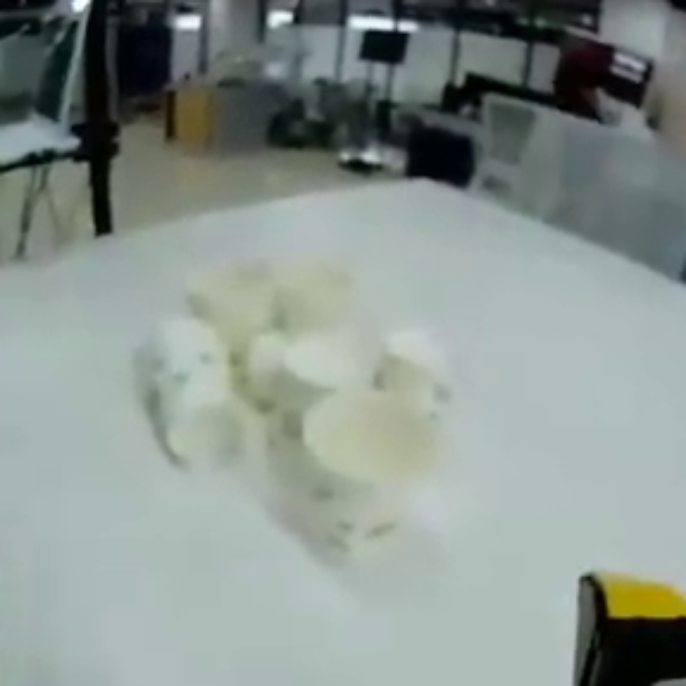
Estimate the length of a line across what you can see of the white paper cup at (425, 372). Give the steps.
True span ≈ 5.3 cm
Opposite edges: (382, 349), (449, 386)
Span in the image = sqrt((449 - 382)^2 + (386 - 349)^2) = 77 px
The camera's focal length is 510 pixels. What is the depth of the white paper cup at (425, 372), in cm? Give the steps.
Depth = focal length * true span / span in the image = 510 * 5.3 / 77 = 35.1 cm
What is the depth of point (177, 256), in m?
0.661
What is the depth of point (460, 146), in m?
3.919
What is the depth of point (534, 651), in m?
0.227
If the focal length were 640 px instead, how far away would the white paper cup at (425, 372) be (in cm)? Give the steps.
Depth = focal length * true span / span in the image = 640 * 5.3 / 77 = 44.1 cm
